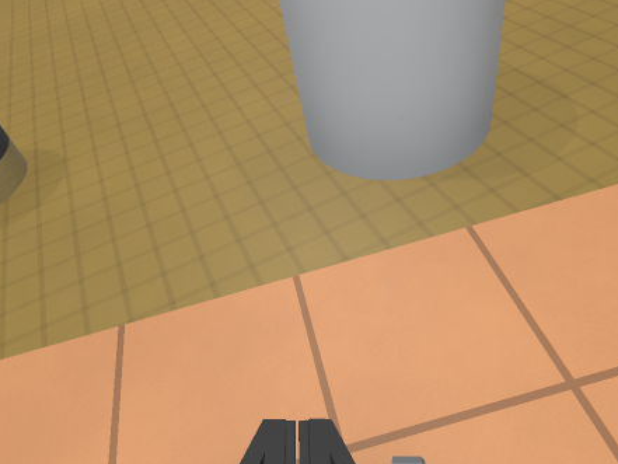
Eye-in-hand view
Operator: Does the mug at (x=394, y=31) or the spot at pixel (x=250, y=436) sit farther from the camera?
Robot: the mug at (x=394, y=31)
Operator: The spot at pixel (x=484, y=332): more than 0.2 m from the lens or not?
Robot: nope
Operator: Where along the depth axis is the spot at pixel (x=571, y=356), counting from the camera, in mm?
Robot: 125 mm
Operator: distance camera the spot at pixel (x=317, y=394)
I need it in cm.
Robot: 13.0 cm
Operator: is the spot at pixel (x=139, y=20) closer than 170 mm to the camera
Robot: nope
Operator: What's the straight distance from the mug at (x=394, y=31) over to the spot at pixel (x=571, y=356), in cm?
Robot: 10.3 cm
